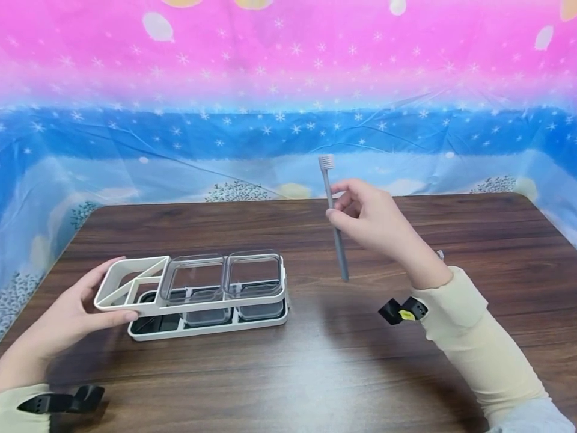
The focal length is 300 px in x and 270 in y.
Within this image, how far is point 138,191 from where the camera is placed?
67.5 cm

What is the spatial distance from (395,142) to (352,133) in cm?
9.7

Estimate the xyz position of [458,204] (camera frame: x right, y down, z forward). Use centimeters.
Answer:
(40.3, -3.1, 66.8)

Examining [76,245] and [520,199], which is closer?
[76,245]

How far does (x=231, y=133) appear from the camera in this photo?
23.00 inches

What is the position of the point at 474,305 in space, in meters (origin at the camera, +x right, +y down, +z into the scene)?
(0.192, 0.102, 0.289)

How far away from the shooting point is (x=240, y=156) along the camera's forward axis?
2.030ft

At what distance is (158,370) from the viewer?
43.2 centimetres

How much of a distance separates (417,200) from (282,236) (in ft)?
1.111

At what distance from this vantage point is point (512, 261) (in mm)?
531

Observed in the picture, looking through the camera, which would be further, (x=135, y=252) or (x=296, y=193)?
(x=296, y=193)

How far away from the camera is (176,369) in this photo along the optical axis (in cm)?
43.1

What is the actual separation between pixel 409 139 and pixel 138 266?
550 mm

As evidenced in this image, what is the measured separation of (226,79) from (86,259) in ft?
1.421

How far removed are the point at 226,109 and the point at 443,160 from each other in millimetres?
463

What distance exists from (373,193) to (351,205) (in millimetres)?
56

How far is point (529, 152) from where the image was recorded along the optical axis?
0.651m

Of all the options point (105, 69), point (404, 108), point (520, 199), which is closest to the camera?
point (105, 69)

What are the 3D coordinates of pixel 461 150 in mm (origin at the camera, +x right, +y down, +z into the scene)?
(374, -160, 609)

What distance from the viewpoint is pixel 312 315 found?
0.480 m

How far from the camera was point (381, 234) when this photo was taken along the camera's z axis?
309 millimetres

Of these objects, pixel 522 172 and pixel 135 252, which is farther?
pixel 522 172

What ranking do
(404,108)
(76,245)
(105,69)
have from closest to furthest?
1. (105,69)
2. (404,108)
3. (76,245)
